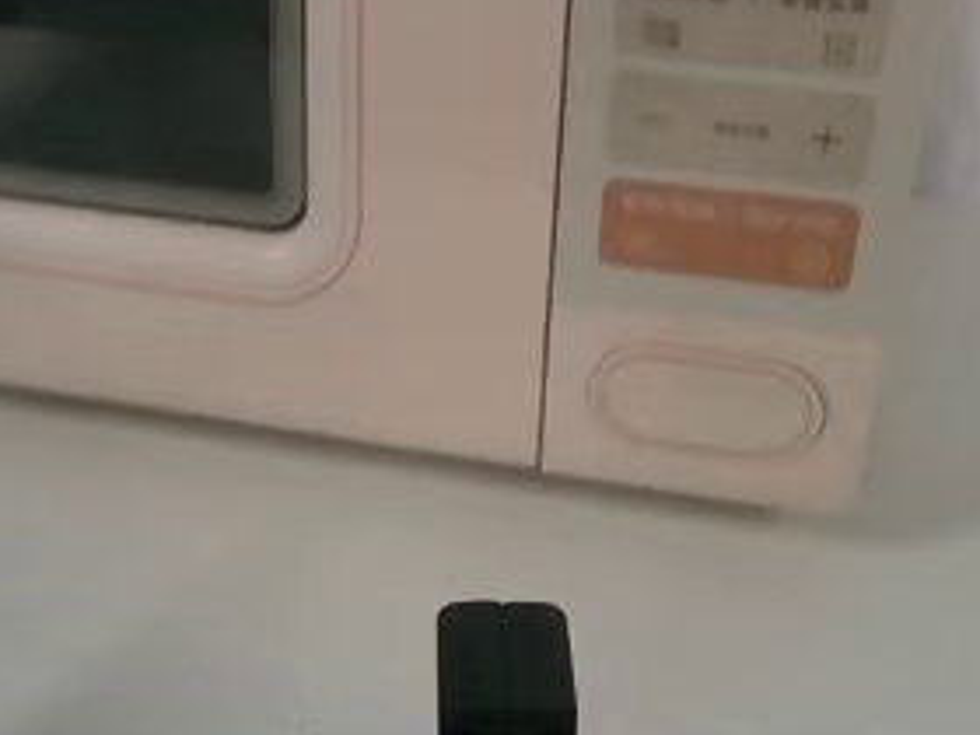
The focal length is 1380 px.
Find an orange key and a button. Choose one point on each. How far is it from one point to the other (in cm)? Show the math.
Orange key: at (733, 239), depth ≈ 32.0 cm
Button: at (712, 397), depth ≈ 33.7 cm
Gap in the image plane ≈ 3.9 cm
Depth gap = 33.7 - 32.0 = 1.7 cm
Total distance = √(gap in the image plane² + depth gap²) = √(3.9² + 1.7²) = 4.3 cm
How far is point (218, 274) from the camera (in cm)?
35.8
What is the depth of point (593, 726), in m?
0.299
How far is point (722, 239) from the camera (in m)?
0.320
